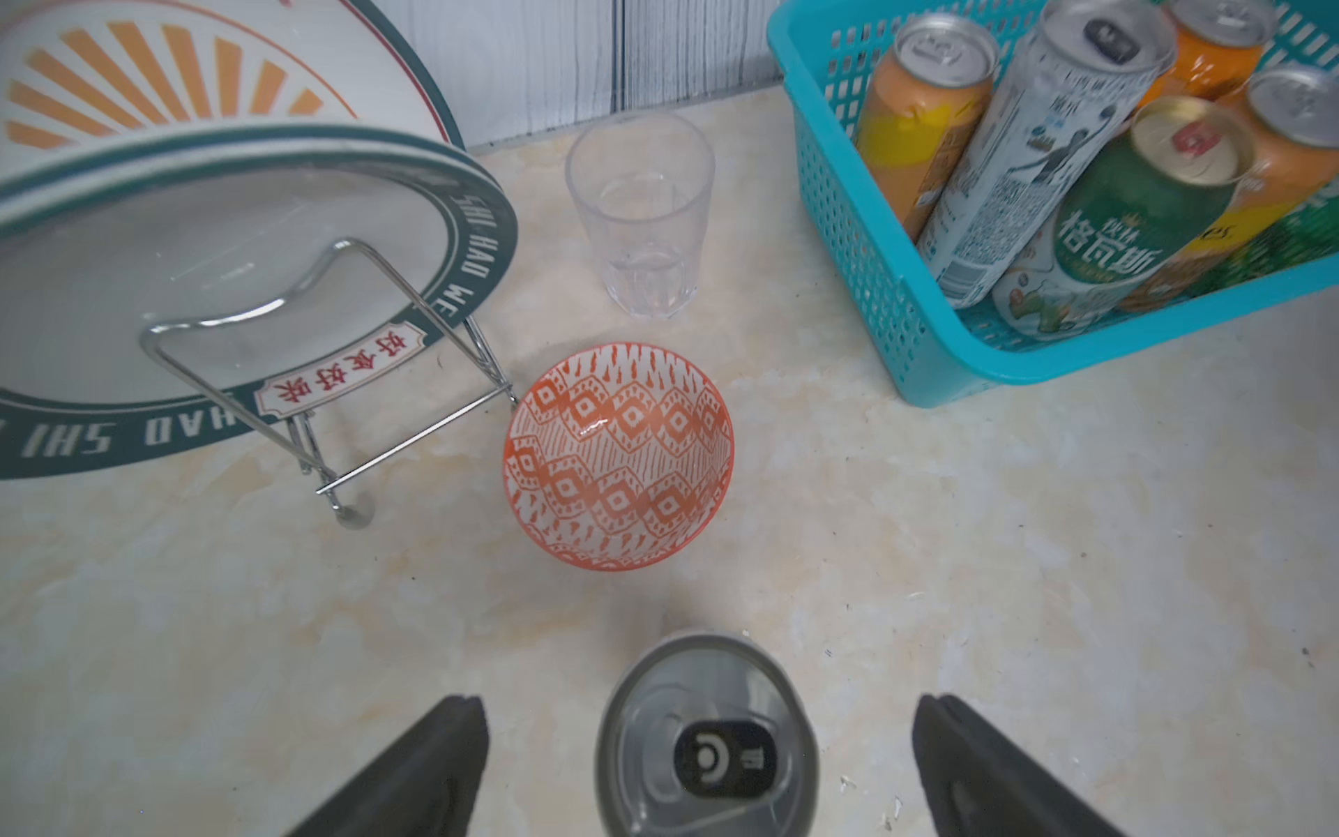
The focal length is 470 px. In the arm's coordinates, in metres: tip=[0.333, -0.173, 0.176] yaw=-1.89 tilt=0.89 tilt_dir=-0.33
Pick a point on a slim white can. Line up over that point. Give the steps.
Slim white can: at (707, 724)
Spot straight below the gripper: (686, 701)
Offset right in the picture ≈ 0.005 m
Offset up in the picture ≈ -0.005 m
Picture right, in the arm's axes = (cos(yaw), sin(yaw)) = (cos(-1.89), sin(-1.89)) = (-0.314, -0.949)
Picture up, in the arm's axes = (-sin(yaw), cos(yaw)) = (0.949, -0.314)
Move = offset right × picture right + offset up × picture up = 0.005 × (-0.314, -0.949) + (-0.005) × (0.949, -0.314) = (-0.006, -0.003) m
New position = tip + move = (0.333, -0.173) + (-0.006, -0.003) = (0.327, -0.176) m
Distance to move = √((-0.006)² + (-0.003)²) = 0.007 m
Already lined up (within 0.02 m)? 0.007 < 0.02, so yes
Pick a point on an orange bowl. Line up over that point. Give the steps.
Orange bowl: at (618, 457)
Spot straight below the gripper: (686, 701)
Offset right in the picture ≈ -0.038 m
Offset up in the picture ≈ 0.113 m
Picture right, in the arm's axes = (cos(yaw), sin(yaw)) = (cos(-1.89), sin(-1.89)) = (-0.314, -0.949)
Picture up, in the arm's axes = (-sin(yaw), cos(yaw)) = (0.949, -0.314)
Move = offset right × picture right + offset up × picture up = -0.038 × (-0.314, -0.949) + 0.113 × (0.949, -0.314) = (0.119, 0.001) m
New position = tip + move = (0.333, -0.173) + (0.119, 0.001) = (0.452, -0.172) m
Distance to move = √(0.119² + 0.001²) = 0.119 m
Already lined up (within 0.02 m)? 0.119 ≥ 0.02, so no
